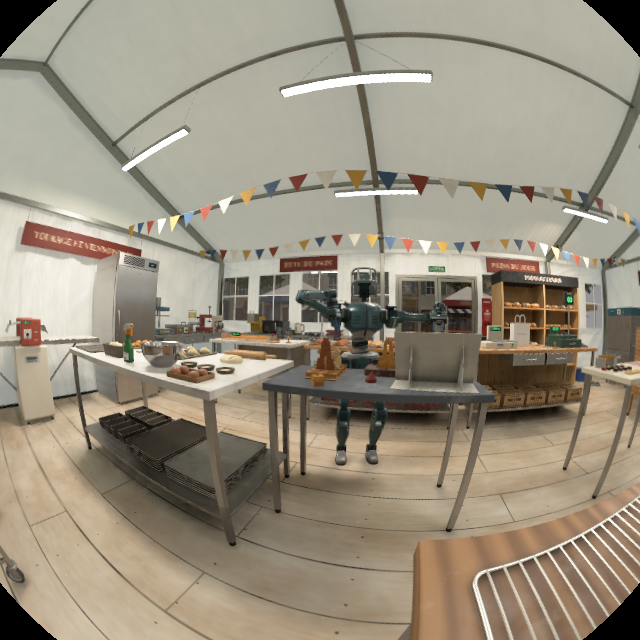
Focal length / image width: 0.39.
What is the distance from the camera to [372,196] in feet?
11.740

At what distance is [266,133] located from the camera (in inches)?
102.82

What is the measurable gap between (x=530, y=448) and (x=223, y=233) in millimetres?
6053

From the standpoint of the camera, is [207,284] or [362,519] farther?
[207,284]

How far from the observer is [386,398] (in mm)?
1013

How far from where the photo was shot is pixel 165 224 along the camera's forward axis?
4.048 metres

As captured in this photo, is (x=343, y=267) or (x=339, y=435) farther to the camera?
(x=343, y=267)

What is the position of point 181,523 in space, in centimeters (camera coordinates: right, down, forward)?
(-78.4, 115.2, 92.3)

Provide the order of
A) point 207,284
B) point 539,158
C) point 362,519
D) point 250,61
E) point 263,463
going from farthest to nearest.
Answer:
point 207,284, point 539,158, point 250,61, point 263,463, point 362,519

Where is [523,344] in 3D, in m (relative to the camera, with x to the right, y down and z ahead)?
(2.608, 0.314, 2.447)

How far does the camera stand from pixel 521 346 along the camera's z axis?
2.460 m

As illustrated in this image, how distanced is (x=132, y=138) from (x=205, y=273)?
355.7cm

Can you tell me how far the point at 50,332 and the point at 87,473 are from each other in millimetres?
2445

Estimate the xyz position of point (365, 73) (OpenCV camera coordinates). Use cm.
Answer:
(34.7, -187.8, 121.6)

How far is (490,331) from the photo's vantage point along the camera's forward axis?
2.625 m

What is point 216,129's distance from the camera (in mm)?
2499

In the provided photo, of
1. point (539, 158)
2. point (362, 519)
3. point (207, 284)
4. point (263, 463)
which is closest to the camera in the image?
point (362, 519)

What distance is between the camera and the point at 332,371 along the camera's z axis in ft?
4.392

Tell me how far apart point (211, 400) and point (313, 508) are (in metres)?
1.015

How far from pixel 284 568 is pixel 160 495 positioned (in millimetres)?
949

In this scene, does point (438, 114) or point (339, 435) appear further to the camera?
point (438, 114)

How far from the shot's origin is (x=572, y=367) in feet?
10.357

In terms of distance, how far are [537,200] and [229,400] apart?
580.2 cm
